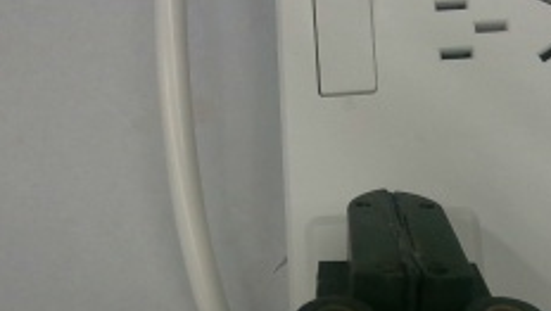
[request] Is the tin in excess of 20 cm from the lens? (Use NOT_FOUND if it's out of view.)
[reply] NOT_FOUND
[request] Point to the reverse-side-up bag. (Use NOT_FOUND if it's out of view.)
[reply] NOT_FOUND
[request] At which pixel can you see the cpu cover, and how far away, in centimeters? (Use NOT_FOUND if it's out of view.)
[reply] NOT_FOUND
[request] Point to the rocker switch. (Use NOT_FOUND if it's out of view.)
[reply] (319, 240)
